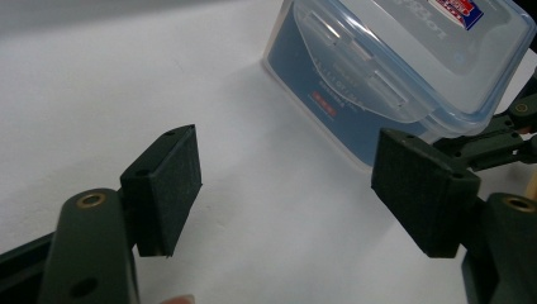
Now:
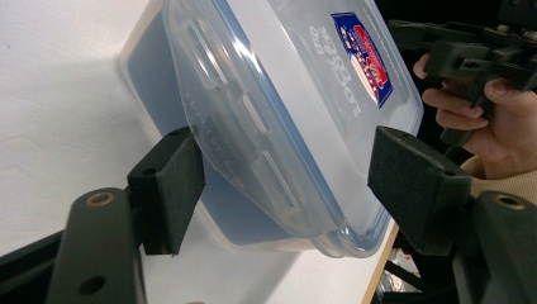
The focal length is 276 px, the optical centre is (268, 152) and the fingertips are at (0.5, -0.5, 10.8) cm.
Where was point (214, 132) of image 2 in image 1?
[338, 77]
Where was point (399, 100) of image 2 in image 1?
[496, 21]
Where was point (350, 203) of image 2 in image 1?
[452, 94]
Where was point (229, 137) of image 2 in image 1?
[349, 74]
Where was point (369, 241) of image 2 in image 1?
[478, 115]
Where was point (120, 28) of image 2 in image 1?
[259, 44]
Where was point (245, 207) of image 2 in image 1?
[369, 122]
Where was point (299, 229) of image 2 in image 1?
[410, 116]
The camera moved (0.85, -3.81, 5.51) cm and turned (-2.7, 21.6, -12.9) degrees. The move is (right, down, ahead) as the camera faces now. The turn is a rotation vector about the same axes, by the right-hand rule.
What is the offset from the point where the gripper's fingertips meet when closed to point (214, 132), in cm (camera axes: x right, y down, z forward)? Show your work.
Same point in image 1: (338, 77)
Lens distortion: small
Corrected for the turn = (338, 77) rotated by (2.7, -21.6, 12.9) degrees = (250, 71)
Parallax in y = 71 − 132 = -61 px
Pixels from centre = 71 − 152 = -81 px
Depth = (focal length × move down − pixels from centre × move ahead) / parallax = (276 × (-3.81) − (-81) × 5.51) / (-61) = (-1051.56 − (-446.31)) / (-61) = -605.25 / (-61) = 9.9 cm
Right of the camera = (x − centre x) × depth / focal length = (214 − 268) × 9.9 / 276 = -1.9 cm
Down from the camera = (y − centre y) × depth / focal length = (132 − 152) × 9.9 / 276 = -0.7 cm
From the fingertips = (right, down, depth) − fingertips = (-1.9, -0.7, 9.9) − (0.5, -0.5, 10.8) = (-2.4, -0.2, -0.9) cm
Between the fingers? maybe
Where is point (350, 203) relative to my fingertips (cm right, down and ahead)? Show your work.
Same point in image 1: (452, 94)
Lens distortion: small
Corrected for the turn = (452, 94) rotated by (2.7, -21.6, 12.9) degrees = (336, 116)
Parallax in y = 116 − 203 = -87 px
Pixels from centre = 116 − 152 = -36 px
Depth = (focal length × move down − pixels from centre × move ahead) / parallax = (276 × (-3.81) − (-36) × 5.51) / (-87) = (-1051.56 − (-198.36)) / (-87) = -853.2 / (-87) = 9.8 cm
Right of the camera = (x − centre x) × depth / focal length = (350 − 268) × 9.8 / 276 = 2.9 cm
Down from the camera = (y − centre y) × depth / focal length = (203 − 152) × 9.8 / 276 = 1.8 cm
From the fingertips = (right, down, depth) − fingertips = (2.9, 1.8, 9.8) − (0.5, -0.5, 10.8) = (2.4, 2.3, -1.0) cm
Between the fingers? no
